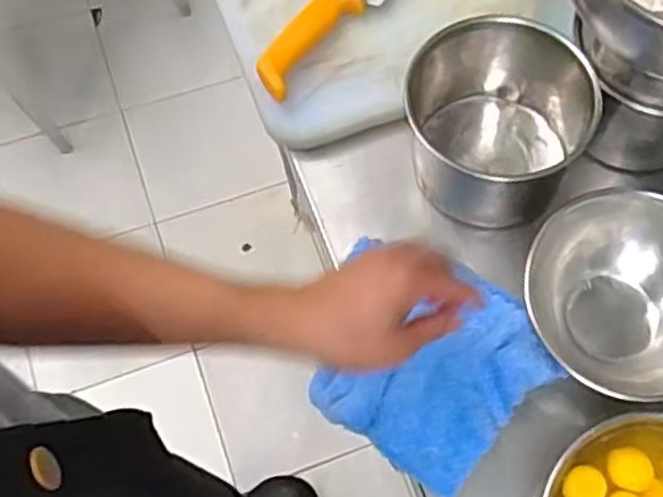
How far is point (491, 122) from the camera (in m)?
0.594
